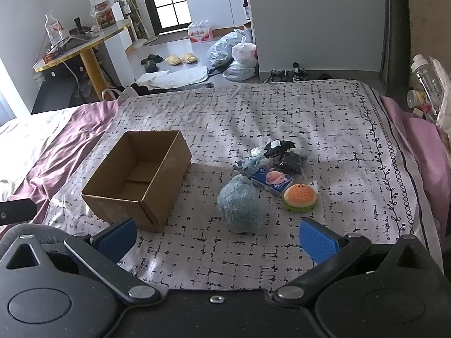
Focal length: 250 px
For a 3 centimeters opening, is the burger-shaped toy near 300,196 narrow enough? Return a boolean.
false
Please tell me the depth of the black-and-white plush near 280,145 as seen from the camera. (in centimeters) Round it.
roughly 50 centimeters
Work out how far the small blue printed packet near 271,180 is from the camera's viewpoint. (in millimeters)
roughly 457 millimeters
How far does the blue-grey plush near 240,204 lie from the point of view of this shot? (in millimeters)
roughly 375 millimeters
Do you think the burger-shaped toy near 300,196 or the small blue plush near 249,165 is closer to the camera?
the burger-shaped toy
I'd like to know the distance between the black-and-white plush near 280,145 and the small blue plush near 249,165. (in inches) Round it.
roughly 3 inches
